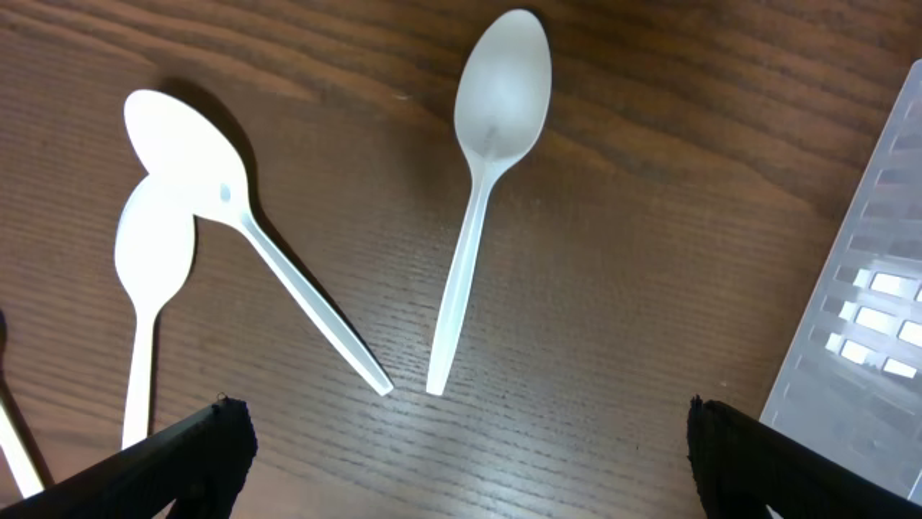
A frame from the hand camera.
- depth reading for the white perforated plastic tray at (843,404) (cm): 17.5
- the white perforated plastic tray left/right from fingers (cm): right 14.4
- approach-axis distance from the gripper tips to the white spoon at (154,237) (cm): 12.7
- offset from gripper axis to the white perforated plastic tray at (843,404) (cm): right 14.4, then down 5.4
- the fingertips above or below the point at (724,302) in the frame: below
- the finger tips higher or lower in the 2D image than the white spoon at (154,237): lower
